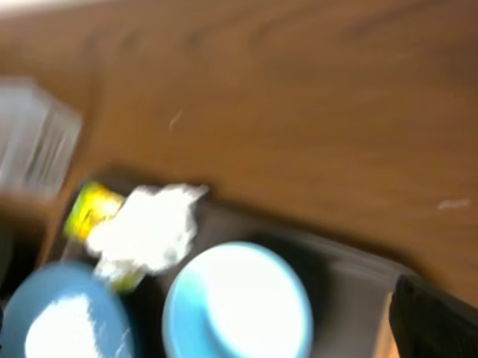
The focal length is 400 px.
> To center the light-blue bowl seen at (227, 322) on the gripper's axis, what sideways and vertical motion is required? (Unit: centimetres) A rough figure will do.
Right: 4 centimetres; down: 21 centimetres
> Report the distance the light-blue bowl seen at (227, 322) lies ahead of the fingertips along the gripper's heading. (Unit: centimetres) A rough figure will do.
20 centimetres
